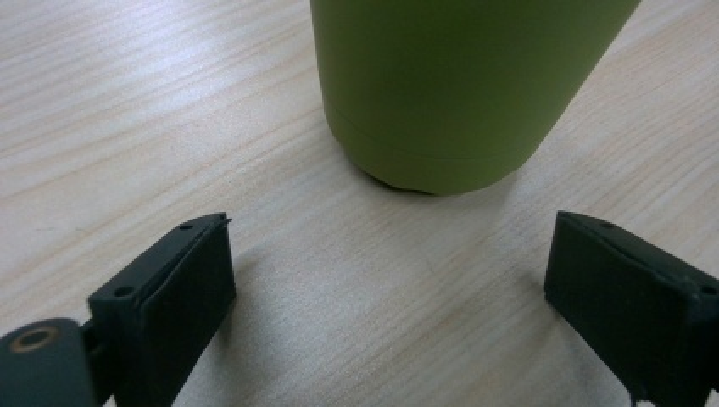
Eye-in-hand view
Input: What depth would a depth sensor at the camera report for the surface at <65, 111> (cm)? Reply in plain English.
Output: The camera is separated from the surface at <65, 111> by 13.2 centimeters.
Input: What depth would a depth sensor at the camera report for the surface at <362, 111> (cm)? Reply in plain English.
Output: The camera is separated from the surface at <362, 111> by 9.1 centimeters.
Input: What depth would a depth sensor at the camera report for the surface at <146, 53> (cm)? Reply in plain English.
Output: The camera is separated from the surface at <146, 53> by 14.7 centimeters.
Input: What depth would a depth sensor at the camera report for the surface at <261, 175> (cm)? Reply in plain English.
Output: The camera is separated from the surface at <261, 175> by 12.0 centimeters.
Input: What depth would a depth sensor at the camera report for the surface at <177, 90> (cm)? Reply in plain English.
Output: The camera is separated from the surface at <177, 90> by 13.8 centimeters.
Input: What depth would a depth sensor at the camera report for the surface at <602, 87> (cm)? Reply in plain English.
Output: The camera is separated from the surface at <602, 87> by 14.0 centimeters.
